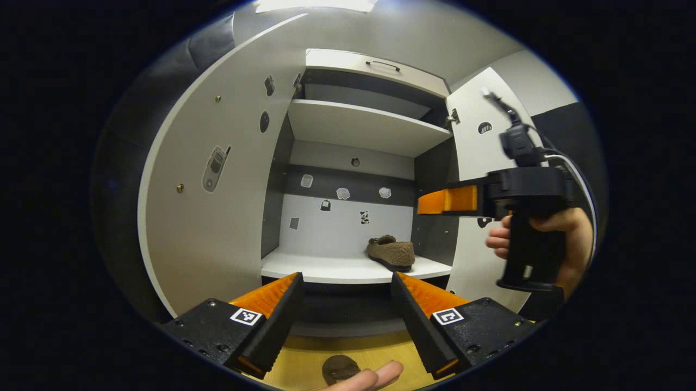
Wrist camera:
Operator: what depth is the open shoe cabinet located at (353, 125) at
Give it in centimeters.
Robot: 45.8 cm.
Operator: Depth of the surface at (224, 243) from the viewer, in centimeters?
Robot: 15.4 cm.
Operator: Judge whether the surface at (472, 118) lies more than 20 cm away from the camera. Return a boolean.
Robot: True
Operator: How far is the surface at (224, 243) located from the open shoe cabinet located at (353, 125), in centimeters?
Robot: 45.3 cm.
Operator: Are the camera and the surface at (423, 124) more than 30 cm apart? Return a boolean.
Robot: True
